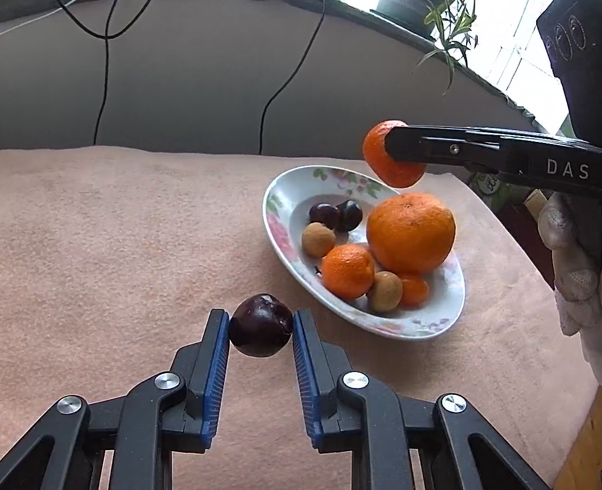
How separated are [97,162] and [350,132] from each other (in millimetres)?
419

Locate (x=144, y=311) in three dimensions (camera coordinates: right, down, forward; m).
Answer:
(-0.090, 0.040, 0.171)

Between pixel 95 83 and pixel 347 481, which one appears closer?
pixel 347 481

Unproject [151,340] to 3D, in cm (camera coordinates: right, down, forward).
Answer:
(-8.1, 5.4, 16.1)

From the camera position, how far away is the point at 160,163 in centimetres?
26.9

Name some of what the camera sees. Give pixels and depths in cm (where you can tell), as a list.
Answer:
- floral plate [278,200]: 24.8 cm
- floor [598,455]
- dark purple plum [260,324]: 11.1 cm

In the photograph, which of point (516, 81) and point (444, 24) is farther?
point (516, 81)

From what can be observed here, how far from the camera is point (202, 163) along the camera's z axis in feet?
0.961

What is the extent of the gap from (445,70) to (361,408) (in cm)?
65.2

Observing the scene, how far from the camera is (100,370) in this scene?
137mm

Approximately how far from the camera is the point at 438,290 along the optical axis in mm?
252

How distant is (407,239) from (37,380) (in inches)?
10.03

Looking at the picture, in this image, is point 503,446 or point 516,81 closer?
point 503,446

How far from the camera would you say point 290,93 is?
441 millimetres

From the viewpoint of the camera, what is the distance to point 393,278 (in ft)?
0.742

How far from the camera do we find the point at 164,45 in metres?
0.318

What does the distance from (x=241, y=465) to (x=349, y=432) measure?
0.316 feet

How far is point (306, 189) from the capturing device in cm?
27.9
